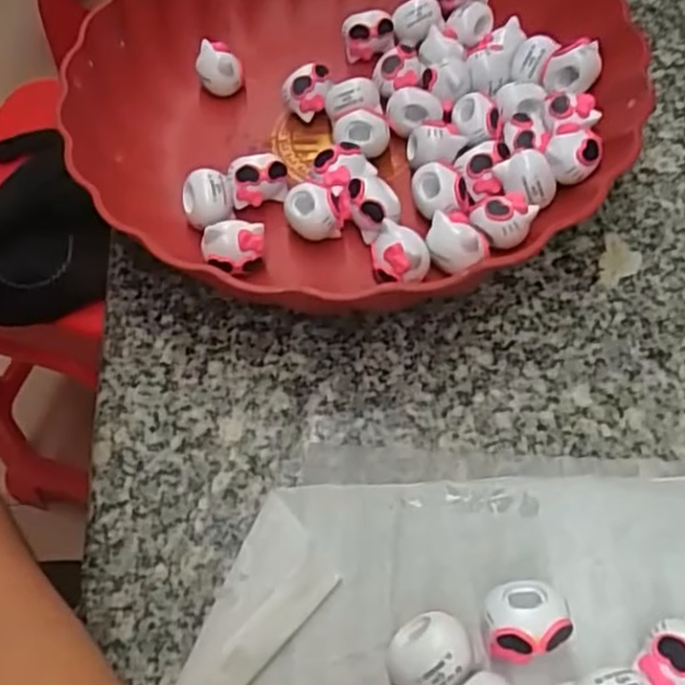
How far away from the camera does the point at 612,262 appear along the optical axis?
1.028 feet

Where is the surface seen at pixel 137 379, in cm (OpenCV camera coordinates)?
(-8.2, 1.5, 29.1)

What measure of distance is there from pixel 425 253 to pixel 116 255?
0.450 feet

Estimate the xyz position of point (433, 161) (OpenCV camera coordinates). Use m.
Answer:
(0.039, -0.077, 0.315)

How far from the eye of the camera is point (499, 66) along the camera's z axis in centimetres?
34.6

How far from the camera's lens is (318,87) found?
347 mm

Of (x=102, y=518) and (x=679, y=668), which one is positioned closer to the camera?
(x=679, y=668)

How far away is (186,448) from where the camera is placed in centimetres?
27.5

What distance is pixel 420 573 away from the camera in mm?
247

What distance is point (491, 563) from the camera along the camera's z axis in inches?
9.74

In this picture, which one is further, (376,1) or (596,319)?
(376,1)

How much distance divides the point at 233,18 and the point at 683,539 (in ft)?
1.064

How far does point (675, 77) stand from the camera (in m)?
0.372

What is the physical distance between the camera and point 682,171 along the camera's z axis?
0.339 metres

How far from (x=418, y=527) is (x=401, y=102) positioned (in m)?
0.194

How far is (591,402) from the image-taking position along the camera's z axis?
0.281m

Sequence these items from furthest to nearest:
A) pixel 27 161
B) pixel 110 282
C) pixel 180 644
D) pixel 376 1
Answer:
pixel 27 161 > pixel 376 1 > pixel 110 282 > pixel 180 644

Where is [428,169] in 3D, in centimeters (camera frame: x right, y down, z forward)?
(3.7, -7.4, 31.6)

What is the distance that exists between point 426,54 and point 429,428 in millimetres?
195

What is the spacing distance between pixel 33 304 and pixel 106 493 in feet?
1.297

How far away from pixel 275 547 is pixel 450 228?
140mm

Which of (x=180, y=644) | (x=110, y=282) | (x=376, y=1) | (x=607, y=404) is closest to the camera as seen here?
(x=180, y=644)

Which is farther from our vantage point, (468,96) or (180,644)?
(468,96)
